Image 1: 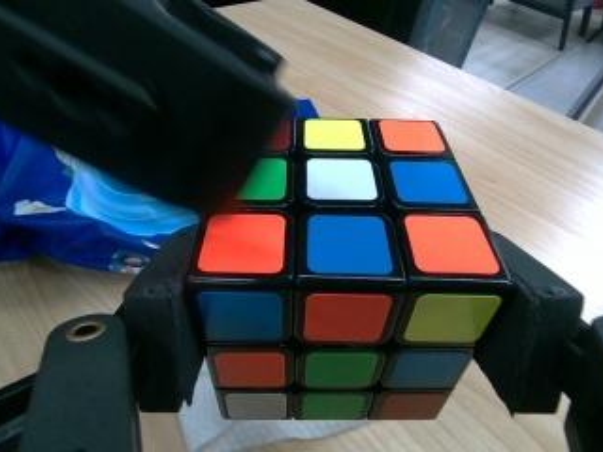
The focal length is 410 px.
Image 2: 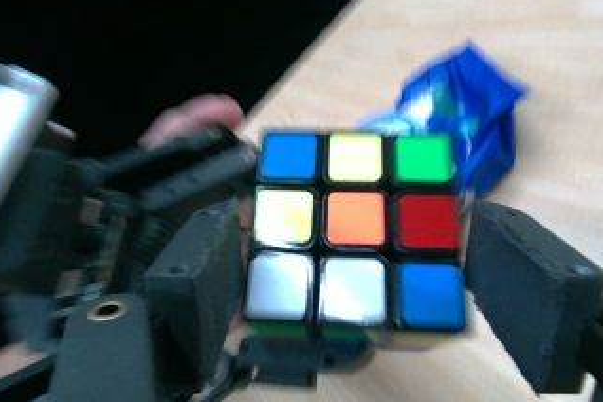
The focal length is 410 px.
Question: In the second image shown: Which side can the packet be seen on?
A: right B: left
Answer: A

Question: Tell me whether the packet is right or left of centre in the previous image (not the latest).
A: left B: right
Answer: A

